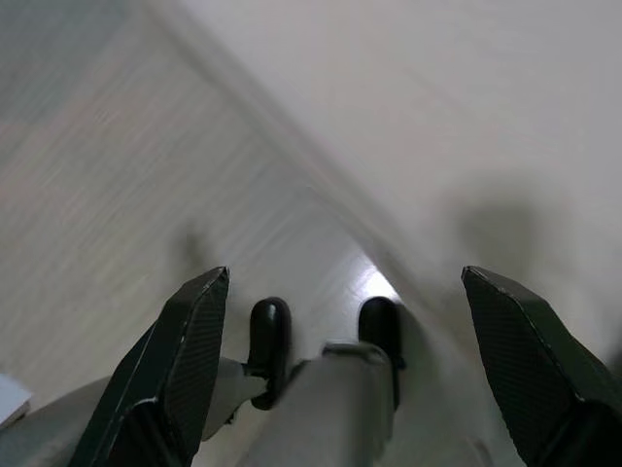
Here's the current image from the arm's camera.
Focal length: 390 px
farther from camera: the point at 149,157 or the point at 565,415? The point at 149,157 is more distant.
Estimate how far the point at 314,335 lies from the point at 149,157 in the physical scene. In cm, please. Roughly 50.2 cm.
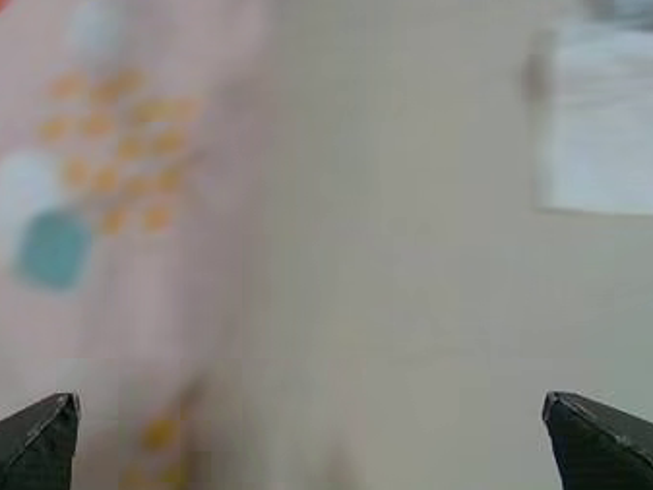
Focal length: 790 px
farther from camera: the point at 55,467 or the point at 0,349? The point at 0,349 is more distant.
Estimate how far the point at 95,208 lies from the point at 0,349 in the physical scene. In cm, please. Roughly 6.0 cm.
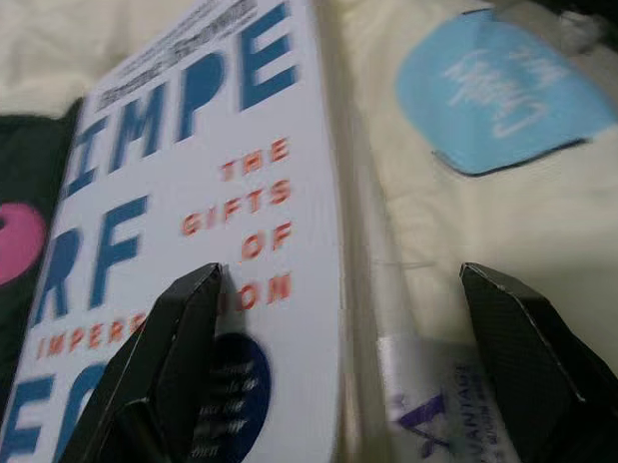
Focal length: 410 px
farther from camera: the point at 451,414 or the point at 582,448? The point at 451,414 is more distant.
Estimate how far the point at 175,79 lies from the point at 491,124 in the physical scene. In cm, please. Roughly 13.0 cm.
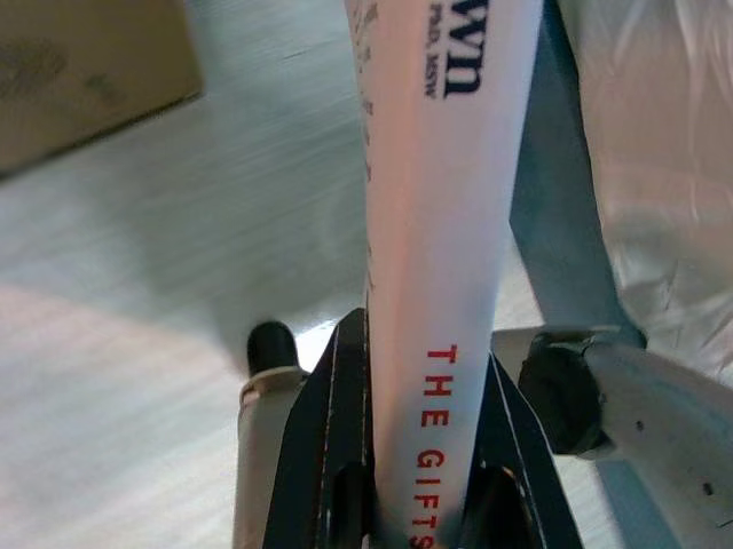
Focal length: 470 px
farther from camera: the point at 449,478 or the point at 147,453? The point at 147,453 is more distant.
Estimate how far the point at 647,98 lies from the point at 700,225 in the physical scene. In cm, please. Roughly 12.0 cm.
